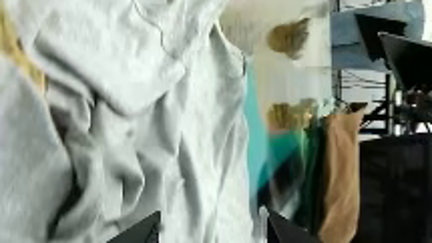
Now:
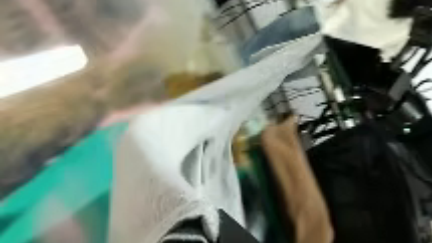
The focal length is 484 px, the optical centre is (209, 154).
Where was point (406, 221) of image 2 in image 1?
[422, 242]
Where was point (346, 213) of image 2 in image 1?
[367, 215]
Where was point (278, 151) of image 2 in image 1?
[337, 139]
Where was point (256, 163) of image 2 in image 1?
[311, 144]
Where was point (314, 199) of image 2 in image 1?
[352, 195]
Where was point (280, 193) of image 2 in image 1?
[323, 179]
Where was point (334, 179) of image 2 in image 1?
[367, 179]
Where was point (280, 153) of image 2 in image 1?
[338, 142]
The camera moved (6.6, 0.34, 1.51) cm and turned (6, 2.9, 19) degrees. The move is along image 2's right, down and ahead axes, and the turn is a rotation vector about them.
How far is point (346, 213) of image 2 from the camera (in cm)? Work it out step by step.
In image 1: (367, 215)
Lens distortion: small
Without the rotation = (367, 215) rotated by (-6, -2.9, -19) degrees = (362, 214)
Shift in x = 362 − 346 = 16 px
Pixels from centre = 362 − 209 = 153 px
Depth = (focal length × move right − pixels from centre × move ahead) ÷ shift = (484 × 6.6 − 153 × 1.51) ÷ 16 = (3194.4 − 231.03) ÷ 16 = 2963.37 ÷ 16 = 185.2 cm
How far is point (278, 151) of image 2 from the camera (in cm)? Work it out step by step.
In image 1: (337, 139)
Lens distortion: small
Without the rotation = (337, 139) rotated by (-6, -2.9, -19) degrees = (308, 152)
Shift in x = 308 − 278 = 30 px
Pixels from centre = 308 − 209 = 99 px
Depth = (focal length × move right − pixels from centre × move ahead) ÷ shift = (484 × 6.6 − 99 × 1.51) ÷ 30 = (3194.4 − 149.49) ÷ 30 = 3044.91 ÷ 30 = 101.5 cm
